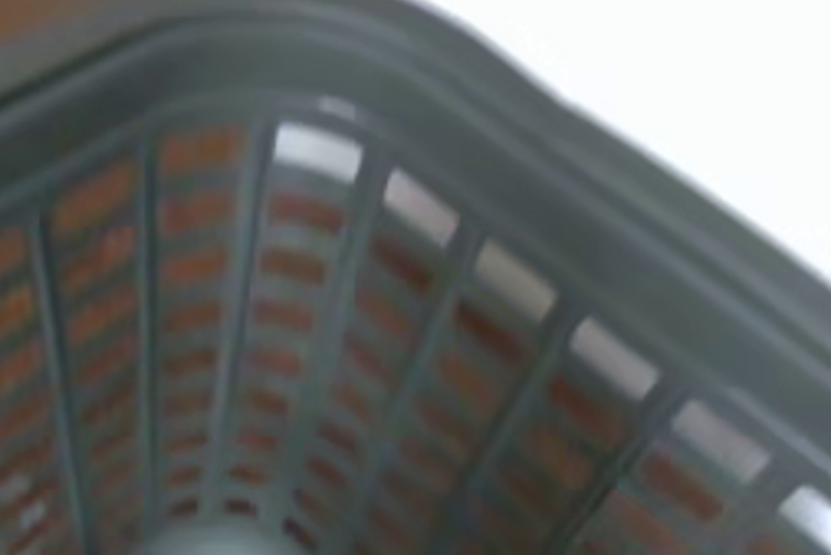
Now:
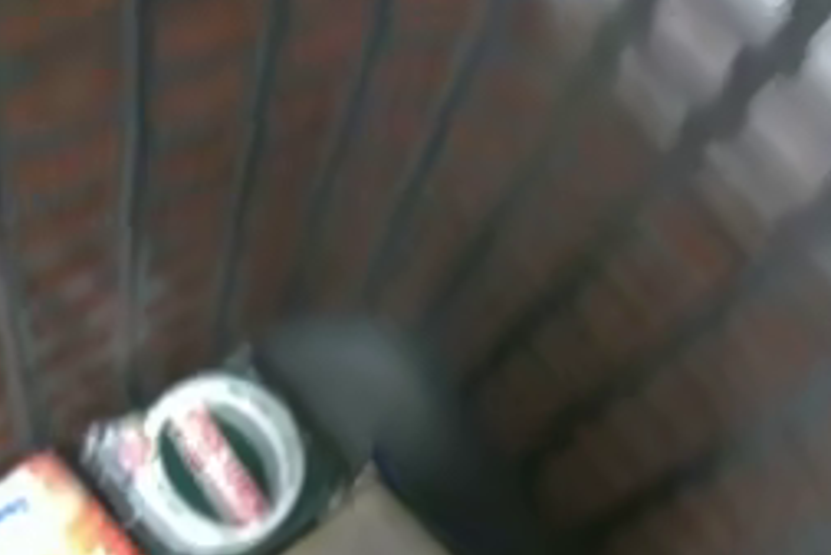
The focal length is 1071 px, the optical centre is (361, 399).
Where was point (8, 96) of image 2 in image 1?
out of view
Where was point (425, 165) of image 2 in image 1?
[231, 387]
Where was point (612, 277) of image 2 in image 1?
[398, 454]
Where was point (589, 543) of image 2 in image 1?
out of view
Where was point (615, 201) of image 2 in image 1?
[381, 393]
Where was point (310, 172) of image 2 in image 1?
[130, 410]
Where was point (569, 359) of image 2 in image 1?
[388, 528]
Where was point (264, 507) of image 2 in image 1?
out of view
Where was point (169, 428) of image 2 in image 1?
out of view
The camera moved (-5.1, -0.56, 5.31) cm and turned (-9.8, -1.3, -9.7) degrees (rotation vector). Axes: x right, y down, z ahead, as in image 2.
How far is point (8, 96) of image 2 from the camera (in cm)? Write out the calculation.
Same point in image 1: out of view, so can't triangulate
Depth ≈ 20.0 cm
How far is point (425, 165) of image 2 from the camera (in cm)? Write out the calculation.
Same point in image 1: (231, 387)
Lens distortion: small
With the camera's turn undone = (231, 387) rotated by (9.8, 1.3, 9.7) degrees = (273, 183)
Disparity in x = 273 - 425 = -152 px
Pixels from centre = 273 - 361 = -88 px
Depth = (focal length * move right - pixels from centre * move ahead) / disparity = (1071 * (-5.1) - (-88) * 5.31) / (-152) = (-5462.1 - (-467.28)) / (-152) = -4994.82 / (-152) = 32.9 cm
